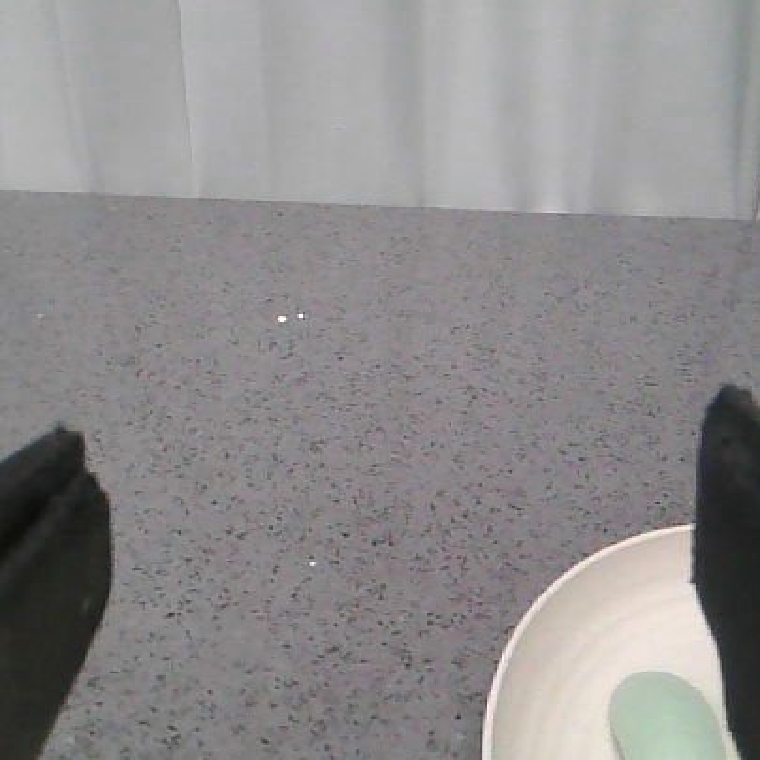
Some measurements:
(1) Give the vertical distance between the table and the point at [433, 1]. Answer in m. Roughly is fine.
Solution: approximately 0.16 m
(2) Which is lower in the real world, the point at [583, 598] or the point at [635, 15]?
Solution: the point at [583, 598]
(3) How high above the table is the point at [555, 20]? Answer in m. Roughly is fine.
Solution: approximately 0.15 m
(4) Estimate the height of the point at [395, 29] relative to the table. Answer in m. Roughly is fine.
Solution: approximately 0.14 m
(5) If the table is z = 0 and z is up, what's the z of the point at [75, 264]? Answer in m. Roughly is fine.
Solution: approximately 0.00 m
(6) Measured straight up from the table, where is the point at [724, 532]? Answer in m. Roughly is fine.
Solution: approximately 0.22 m
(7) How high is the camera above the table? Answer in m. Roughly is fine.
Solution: approximately 0.29 m
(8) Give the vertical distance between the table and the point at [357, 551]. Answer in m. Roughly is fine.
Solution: approximately 0.00 m
